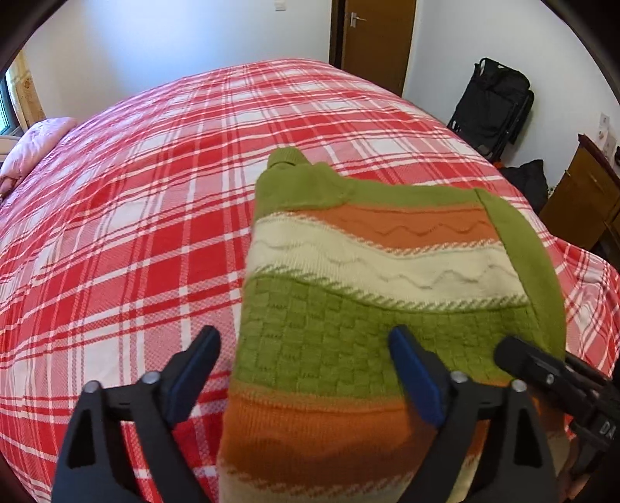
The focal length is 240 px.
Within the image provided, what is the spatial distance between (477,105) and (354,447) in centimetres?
195.5

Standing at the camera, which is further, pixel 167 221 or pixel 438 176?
pixel 438 176

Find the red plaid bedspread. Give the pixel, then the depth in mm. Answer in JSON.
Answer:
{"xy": [135, 216], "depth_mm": 186}

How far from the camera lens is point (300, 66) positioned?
0.570 meters

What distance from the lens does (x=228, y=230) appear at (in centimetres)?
17.4

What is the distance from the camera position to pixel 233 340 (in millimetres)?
128

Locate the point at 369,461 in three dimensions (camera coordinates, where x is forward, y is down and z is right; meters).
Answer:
(0.072, 0.082, 0.028)

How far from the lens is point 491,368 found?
0.296 ft

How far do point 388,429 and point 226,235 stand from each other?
0.527 feet

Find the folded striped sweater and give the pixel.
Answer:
[379, 278]

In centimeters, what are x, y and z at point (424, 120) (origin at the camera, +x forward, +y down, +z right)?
(32.8, -25.9, 21.7)

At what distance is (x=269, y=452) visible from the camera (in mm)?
68

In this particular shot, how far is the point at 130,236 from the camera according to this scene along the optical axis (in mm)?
173

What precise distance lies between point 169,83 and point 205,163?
913 mm

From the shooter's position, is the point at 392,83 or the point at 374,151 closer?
the point at 374,151

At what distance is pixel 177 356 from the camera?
80mm

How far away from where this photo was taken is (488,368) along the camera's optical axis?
0.091m

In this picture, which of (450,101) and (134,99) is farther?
(450,101)

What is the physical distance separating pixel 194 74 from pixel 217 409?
1.188 meters
